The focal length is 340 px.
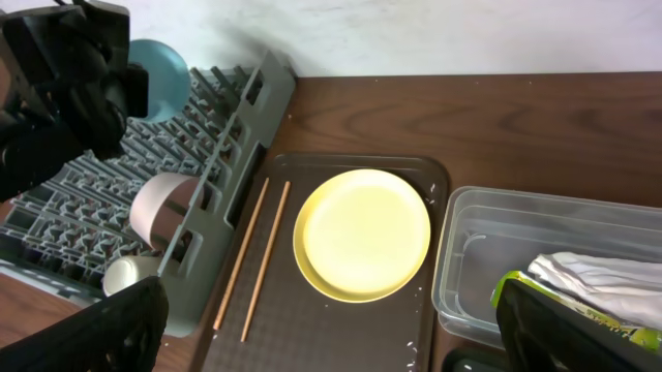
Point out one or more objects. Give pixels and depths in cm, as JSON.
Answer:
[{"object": "blue bowl", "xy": [163, 75], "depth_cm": 46.3}]

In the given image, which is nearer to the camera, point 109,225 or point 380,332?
point 380,332

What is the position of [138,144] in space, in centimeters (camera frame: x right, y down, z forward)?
(-37.1, -7.9, 65.3)

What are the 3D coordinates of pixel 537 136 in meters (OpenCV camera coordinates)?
(0.283, -0.064, 0.449)

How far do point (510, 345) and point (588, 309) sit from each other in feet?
1.034

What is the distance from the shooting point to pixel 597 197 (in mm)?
391

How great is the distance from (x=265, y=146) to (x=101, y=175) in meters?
0.378

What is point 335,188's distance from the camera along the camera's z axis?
50.2 centimetres

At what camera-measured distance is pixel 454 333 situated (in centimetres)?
37.0

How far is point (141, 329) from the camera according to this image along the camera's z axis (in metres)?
0.083

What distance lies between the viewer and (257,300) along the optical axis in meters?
0.465

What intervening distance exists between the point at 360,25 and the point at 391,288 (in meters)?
0.384

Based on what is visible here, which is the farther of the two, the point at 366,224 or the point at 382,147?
the point at 382,147

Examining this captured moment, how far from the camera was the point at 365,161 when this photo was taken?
0.511 metres

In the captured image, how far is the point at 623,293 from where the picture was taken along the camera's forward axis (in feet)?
1.024

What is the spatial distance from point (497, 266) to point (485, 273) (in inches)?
0.62

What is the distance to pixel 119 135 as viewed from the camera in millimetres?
344

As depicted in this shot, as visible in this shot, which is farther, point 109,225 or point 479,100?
point 109,225
